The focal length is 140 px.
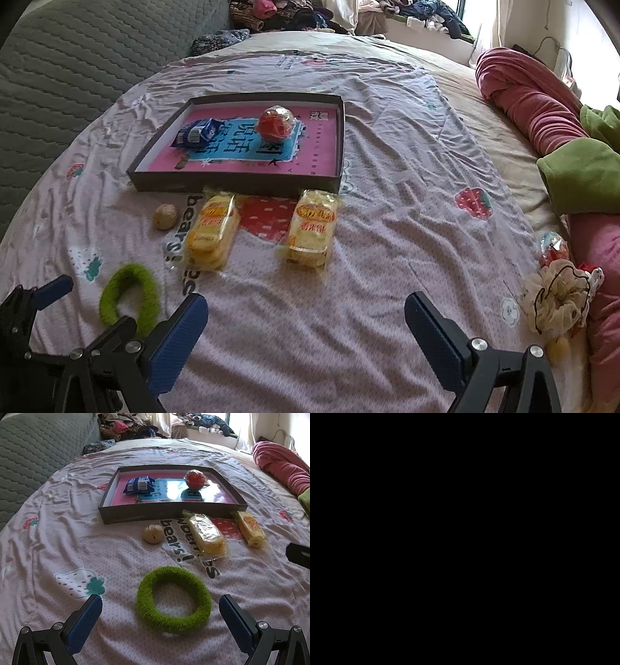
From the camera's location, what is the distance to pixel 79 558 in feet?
0.632

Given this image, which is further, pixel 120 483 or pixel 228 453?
pixel 228 453

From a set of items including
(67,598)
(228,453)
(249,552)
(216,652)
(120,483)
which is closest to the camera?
(216,652)

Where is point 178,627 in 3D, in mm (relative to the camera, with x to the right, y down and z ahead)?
(21, 80, 108)

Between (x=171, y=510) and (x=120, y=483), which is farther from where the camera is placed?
(x=120, y=483)

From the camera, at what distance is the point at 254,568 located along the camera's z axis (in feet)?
0.538

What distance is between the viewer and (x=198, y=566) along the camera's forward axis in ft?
0.584

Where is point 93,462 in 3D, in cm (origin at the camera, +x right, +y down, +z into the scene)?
(-30.1, -38.6, 57.0)

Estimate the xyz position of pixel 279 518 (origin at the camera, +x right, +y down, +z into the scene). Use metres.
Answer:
(0.332, -0.068, 0.266)

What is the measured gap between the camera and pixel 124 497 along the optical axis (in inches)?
12.29

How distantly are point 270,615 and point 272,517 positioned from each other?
0.905ft

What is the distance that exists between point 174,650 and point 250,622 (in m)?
0.082

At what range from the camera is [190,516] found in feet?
0.762

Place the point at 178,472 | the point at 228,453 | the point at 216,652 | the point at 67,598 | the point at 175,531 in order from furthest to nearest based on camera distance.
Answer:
the point at 228,453 > the point at 178,472 > the point at 175,531 > the point at 67,598 > the point at 216,652

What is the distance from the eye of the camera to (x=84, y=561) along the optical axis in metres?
0.190

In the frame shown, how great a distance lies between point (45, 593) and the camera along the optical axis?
5.73 inches

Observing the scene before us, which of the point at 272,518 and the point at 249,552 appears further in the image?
the point at 272,518

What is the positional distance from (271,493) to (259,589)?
0.452m

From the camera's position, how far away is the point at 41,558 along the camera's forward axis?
187 mm

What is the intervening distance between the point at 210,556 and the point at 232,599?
0.299 feet

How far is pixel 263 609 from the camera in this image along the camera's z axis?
0.386 feet

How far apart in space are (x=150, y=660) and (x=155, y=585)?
83 mm

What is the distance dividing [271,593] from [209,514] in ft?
0.595
